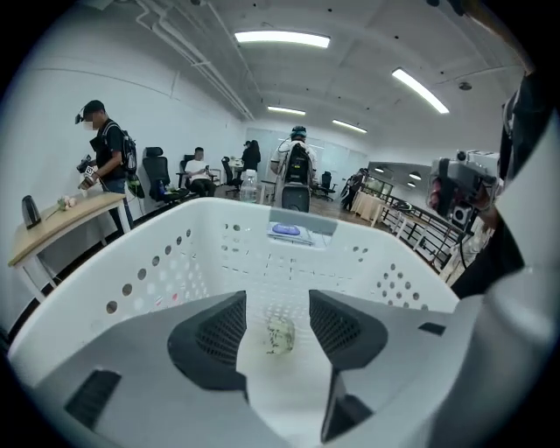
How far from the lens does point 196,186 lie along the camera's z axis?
2263 mm

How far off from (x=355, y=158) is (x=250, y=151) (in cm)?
426.6

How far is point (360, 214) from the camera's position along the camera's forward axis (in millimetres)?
4064

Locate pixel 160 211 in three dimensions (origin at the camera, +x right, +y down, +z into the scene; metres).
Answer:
(-2.233, -0.291, 2.010)

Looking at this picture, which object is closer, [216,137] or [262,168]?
[216,137]

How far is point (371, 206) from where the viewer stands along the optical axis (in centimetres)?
358.2

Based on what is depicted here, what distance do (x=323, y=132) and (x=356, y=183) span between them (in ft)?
8.107

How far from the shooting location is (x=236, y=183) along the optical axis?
142.27 inches

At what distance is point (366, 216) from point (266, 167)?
4166mm

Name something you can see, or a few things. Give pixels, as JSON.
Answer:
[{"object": "cup", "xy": [280, 336]}, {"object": "basket", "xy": [175, 263]}]

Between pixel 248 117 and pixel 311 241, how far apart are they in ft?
19.005

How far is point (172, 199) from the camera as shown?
1.744 metres

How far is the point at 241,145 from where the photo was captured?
4.934 meters

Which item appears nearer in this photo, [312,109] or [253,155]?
[253,155]

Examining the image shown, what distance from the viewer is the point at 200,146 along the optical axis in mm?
2716

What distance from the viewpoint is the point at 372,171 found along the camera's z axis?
15.465 feet

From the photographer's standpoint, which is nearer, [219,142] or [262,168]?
[219,142]

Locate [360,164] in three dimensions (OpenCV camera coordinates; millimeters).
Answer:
(3453, -2601, 4758)
